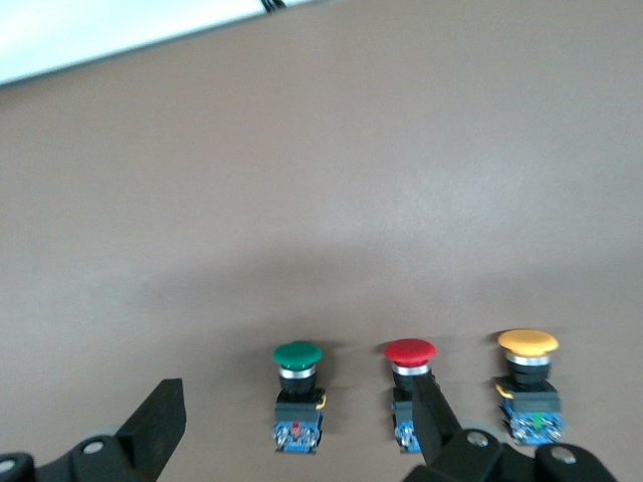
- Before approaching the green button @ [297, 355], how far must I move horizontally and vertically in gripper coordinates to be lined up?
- You'd move 0.3 in to the left and 1.7 in down.
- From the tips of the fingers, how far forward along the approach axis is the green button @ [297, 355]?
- Looks like 5.2 in.
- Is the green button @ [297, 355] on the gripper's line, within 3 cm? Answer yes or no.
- No.
